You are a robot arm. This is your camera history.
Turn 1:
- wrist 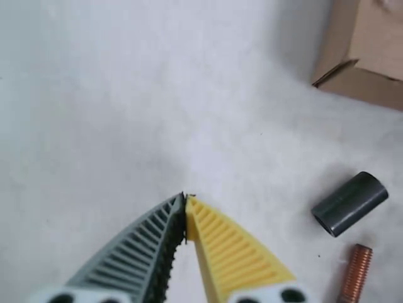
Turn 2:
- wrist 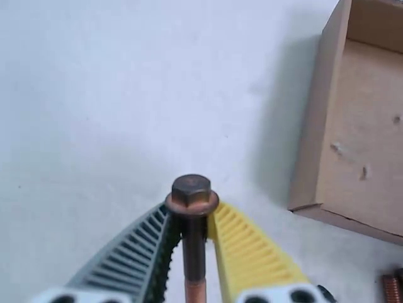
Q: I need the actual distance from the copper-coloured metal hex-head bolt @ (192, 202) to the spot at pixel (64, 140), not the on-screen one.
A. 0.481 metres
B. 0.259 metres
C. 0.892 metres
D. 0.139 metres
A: D. 0.139 metres
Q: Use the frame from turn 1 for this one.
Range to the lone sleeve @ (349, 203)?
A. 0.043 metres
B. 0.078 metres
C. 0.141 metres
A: C. 0.141 metres
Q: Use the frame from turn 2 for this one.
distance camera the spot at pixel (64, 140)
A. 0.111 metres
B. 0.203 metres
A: B. 0.203 metres
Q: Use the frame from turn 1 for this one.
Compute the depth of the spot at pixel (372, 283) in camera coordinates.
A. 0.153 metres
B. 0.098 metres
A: A. 0.153 metres
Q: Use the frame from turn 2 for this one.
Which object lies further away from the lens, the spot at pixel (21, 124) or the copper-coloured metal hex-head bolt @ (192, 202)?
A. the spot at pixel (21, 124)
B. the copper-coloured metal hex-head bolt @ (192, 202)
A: A. the spot at pixel (21, 124)
